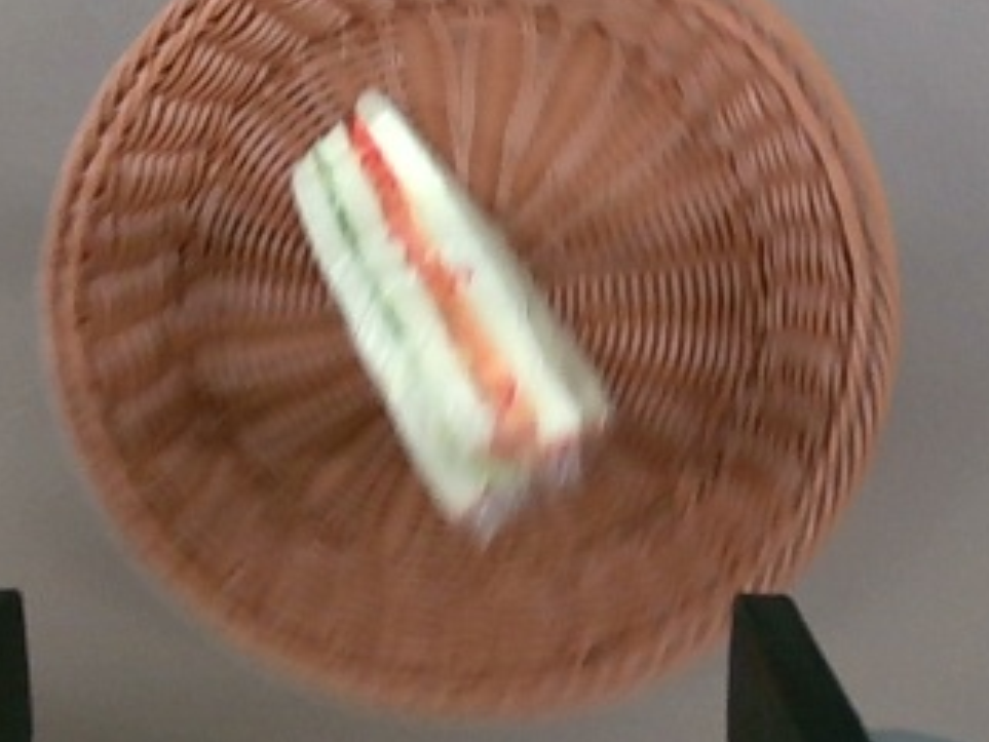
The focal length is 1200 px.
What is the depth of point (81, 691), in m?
0.50
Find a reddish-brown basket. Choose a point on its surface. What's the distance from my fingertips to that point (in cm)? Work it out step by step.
Where the fingertips would meet: pixel (388, 611), depth ≈ 16.3 cm
Reddish-brown basket: pixel (663, 149), depth ≈ 43.6 cm
Ahead = object depth − fingertip depth = 43.6 − 16.3 = 27.3 cm
Right of the fingertips ≈ 8.0 cm
Down from the fingertips ≈ -8.1 cm
Straight-line distance = √(ahead² + right² + down²) = √(27.3² + 8.0² + (-8.1)²) = 29.6 cm
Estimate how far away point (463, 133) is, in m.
0.44
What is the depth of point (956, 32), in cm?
44.4
